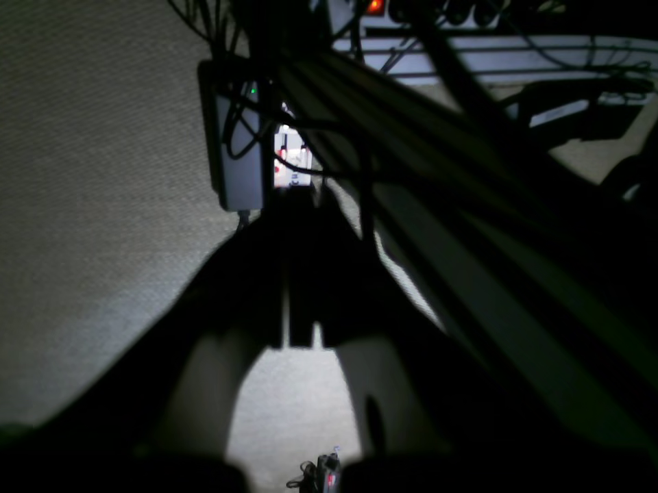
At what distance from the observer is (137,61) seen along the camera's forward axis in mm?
499

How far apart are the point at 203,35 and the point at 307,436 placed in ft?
3.355

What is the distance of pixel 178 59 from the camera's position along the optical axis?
20.17 inches

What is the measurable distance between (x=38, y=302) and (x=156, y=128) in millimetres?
412

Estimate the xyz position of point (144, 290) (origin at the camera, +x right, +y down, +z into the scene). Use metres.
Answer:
(-0.358, 0.086, 0.699)

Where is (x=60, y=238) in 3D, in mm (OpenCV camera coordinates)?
(-457, -13, 601)

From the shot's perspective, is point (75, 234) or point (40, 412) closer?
point (75, 234)

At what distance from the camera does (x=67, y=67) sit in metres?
0.482

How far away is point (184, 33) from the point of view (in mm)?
498

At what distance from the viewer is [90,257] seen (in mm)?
633

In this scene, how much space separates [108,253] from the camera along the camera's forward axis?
637 mm

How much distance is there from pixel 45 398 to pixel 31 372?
0.089m

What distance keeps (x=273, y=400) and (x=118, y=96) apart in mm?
769

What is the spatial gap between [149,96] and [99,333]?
0.489m

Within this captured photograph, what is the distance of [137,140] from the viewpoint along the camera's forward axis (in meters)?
0.552

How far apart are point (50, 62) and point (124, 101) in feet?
0.323

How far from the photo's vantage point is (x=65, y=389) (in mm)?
782

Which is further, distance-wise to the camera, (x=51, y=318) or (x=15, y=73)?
(x=51, y=318)

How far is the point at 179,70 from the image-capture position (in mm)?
519

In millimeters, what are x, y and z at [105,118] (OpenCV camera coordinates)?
(-328, -188, 526)
